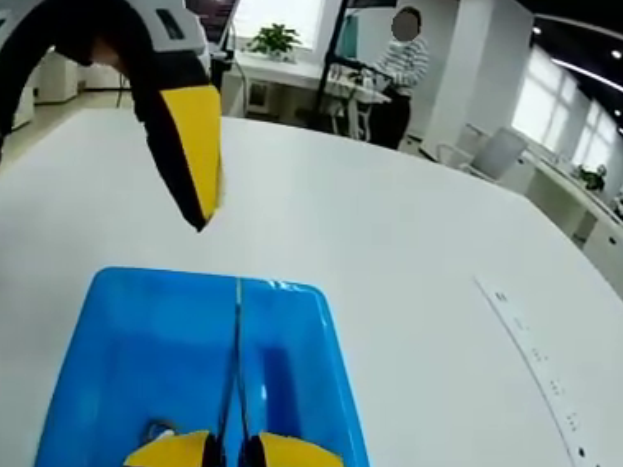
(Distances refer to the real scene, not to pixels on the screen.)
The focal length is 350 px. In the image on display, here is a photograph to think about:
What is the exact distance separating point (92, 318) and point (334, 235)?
25.7 centimetres

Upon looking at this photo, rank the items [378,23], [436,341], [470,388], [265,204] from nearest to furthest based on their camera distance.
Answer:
[470,388] → [436,341] → [265,204] → [378,23]

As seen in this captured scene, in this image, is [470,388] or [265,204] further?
[265,204]

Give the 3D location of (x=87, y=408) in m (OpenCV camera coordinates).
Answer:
(-0.099, 0.079, 0.119)

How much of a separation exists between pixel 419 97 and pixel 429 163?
3.89 metres

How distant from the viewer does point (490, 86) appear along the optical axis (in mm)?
3500

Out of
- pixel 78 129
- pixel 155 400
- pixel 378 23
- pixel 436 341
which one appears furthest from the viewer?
pixel 378 23

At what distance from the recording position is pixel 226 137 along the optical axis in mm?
546

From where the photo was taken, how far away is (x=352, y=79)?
209.2 cm

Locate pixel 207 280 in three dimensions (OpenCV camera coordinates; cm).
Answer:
(-5.3, 2.4, 17.2)

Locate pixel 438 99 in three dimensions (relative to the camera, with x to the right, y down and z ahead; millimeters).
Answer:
(1629, -1673, 3918)

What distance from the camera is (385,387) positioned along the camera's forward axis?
0.21 metres

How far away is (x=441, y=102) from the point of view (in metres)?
3.87

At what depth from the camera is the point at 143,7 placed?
112 mm

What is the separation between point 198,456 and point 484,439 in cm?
21.0

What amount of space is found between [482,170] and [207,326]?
2.27 metres

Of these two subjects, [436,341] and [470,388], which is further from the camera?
[436,341]

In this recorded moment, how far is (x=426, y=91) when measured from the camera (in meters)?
4.10

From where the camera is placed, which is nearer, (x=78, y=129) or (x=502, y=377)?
(x=502, y=377)

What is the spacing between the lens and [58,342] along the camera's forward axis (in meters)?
0.16

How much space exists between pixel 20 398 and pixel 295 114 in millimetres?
2605

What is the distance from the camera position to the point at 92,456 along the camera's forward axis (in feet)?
0.37

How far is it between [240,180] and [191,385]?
11.32 inches
